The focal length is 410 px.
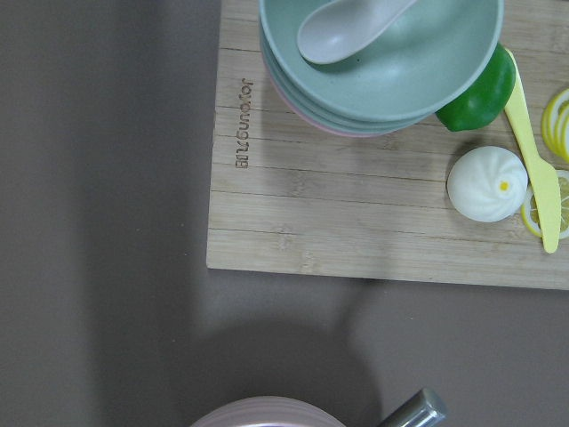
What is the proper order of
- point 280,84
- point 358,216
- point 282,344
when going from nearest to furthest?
point 280,84 → point 358,216 → point 282,344

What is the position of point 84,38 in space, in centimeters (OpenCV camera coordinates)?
(-16.3, -14.0, 33.1)

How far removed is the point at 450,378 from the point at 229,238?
0.774 ft

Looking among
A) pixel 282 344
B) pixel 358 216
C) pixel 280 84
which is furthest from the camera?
pixel 282 344

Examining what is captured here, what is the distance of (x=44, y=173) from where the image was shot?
13.37 inches

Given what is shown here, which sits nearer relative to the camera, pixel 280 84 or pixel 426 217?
pixel 280 84

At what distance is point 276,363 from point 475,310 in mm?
183

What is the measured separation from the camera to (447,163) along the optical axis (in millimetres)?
338

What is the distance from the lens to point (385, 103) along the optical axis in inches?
10.24

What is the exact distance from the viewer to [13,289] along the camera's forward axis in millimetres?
347

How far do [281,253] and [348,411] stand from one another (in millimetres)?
160

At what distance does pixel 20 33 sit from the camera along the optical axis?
32.8 centimetres

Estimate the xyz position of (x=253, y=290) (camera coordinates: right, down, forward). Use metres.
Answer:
(-0.028, 0.068, 0.356)

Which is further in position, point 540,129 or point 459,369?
point 459,369

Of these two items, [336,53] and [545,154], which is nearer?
[336,53]

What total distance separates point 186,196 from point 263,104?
10.0 cm

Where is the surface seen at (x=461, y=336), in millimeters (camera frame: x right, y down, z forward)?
(158, 111, 368)

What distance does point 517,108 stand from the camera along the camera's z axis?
33.2cm

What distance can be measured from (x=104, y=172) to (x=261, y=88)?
14.8cm

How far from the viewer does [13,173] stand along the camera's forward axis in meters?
0.34

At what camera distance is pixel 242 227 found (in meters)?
0.34

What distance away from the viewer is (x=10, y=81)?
0.33m

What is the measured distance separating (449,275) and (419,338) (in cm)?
6.5
